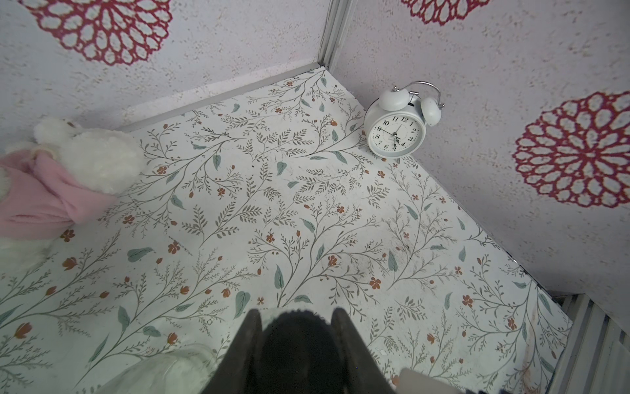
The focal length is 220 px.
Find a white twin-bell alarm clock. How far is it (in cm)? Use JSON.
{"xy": [399, 117], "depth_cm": 39.3}
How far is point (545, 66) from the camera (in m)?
0.328
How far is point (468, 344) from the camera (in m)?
0.329
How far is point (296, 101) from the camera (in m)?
0.494
